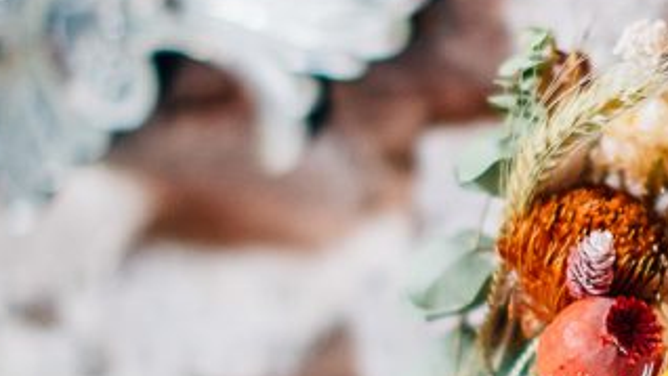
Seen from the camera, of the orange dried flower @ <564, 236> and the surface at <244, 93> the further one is the surface at <244, 93>.
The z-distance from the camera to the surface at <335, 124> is 103.6 cm.
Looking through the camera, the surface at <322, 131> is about 103.9 cm away.
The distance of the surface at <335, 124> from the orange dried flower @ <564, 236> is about 28.5 cm.
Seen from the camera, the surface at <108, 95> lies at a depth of 106.7 cm.
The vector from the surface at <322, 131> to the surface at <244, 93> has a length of 4.6 cm.
